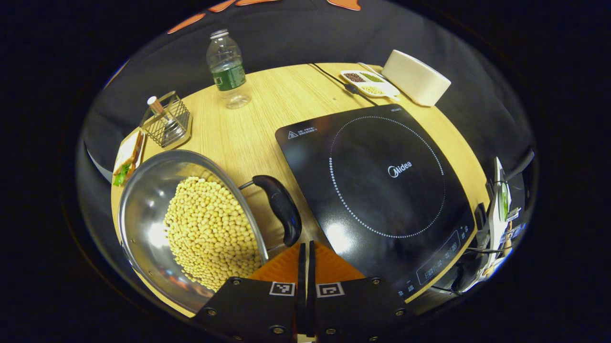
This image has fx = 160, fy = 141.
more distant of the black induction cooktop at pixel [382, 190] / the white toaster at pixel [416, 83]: the white toaster
